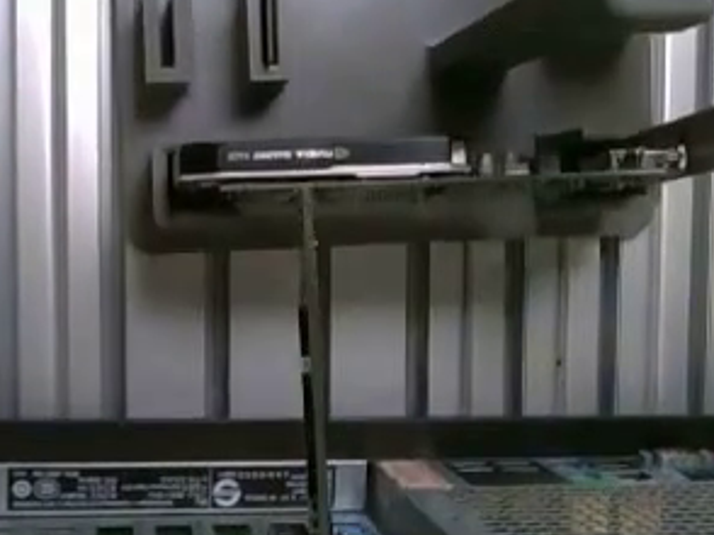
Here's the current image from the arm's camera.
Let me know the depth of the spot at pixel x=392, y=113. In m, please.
0.367 meters
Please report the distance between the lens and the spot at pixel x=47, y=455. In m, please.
0.332 meters
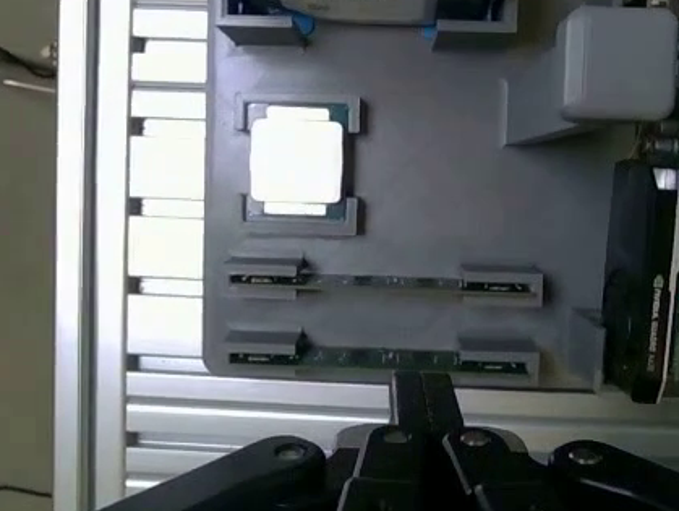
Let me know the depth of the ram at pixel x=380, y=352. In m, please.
0.310 meters
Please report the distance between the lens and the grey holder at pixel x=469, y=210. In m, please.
0.302 meters
